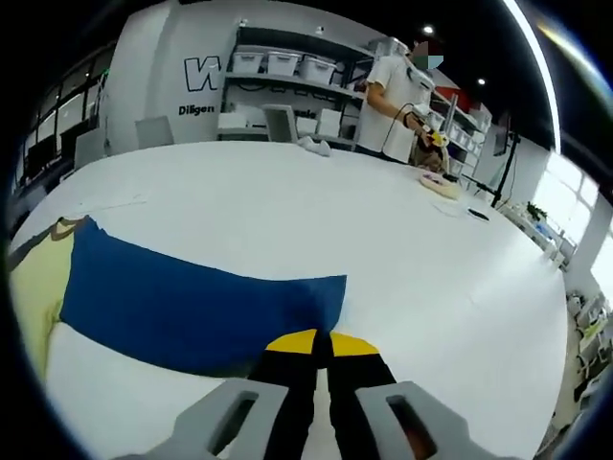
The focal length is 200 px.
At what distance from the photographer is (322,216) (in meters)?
0.321

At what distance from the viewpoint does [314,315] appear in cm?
13.6

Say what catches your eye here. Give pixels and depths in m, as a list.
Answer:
- blue sleeve (191, 302): 0.139 m
- table (431, 278): 0.241 m

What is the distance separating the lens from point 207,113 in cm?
175.5

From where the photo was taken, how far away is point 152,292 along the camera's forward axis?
13.3 centimetres

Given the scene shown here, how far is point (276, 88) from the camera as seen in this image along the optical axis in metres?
1.883

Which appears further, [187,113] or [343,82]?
[343,82]

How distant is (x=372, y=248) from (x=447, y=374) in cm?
18.8

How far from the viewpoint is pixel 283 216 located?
29.9cm

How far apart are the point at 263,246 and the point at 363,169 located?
571mm

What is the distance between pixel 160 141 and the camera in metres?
1.255

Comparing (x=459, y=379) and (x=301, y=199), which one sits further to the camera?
(x=301, y=199)

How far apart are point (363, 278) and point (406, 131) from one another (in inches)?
44.00

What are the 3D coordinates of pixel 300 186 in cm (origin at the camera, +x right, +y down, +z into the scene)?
(-3.7, -11.2, 41.2)

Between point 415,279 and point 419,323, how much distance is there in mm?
70

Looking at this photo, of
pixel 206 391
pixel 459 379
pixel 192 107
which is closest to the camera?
pixel 206 391

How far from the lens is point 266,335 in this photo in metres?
0.126

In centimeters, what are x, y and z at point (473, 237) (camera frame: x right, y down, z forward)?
(39.7, -0.7, 40.8)
